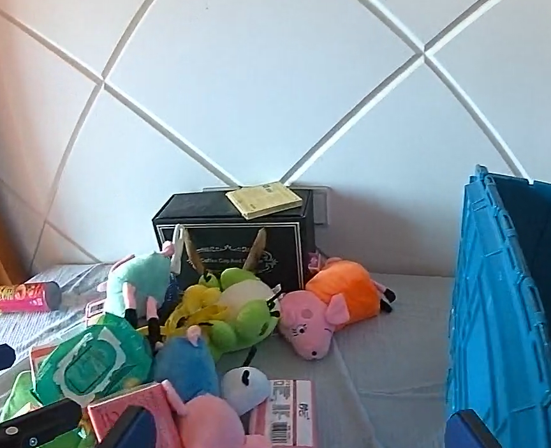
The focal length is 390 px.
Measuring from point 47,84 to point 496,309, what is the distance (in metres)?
0.92

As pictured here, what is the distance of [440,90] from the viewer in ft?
2.02

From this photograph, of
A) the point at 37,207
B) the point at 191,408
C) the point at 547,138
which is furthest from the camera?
the point at 37,207

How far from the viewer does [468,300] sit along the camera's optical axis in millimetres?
379

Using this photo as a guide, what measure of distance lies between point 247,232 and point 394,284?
0.31 meters

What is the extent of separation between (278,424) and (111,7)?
78.2 centimetres

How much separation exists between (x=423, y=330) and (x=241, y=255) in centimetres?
34.8

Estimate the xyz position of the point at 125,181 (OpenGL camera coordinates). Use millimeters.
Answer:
(-331, 104, -833)

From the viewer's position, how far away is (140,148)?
784 millimetres

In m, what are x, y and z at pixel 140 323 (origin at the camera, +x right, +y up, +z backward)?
(-0.184, -0.128, -0.499)

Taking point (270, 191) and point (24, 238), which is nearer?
point (270, 191)

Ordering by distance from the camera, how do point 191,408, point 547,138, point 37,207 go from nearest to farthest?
point 191,408, point 547,138, point 37,207

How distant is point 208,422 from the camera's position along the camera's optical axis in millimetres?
391

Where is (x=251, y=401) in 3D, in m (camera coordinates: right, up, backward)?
(-0.032, -0.222, -0.461)

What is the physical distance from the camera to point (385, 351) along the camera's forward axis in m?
0.60

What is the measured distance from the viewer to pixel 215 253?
706 millimetres

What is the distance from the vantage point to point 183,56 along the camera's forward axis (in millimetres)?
675

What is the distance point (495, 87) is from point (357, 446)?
2.041 feet

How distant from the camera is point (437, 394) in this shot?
513 mm

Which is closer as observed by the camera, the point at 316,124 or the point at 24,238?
the point at 316,124

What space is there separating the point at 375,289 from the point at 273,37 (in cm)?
47.4

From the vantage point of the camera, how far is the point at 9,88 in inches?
29.79

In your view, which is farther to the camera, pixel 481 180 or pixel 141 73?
pixel 141 73
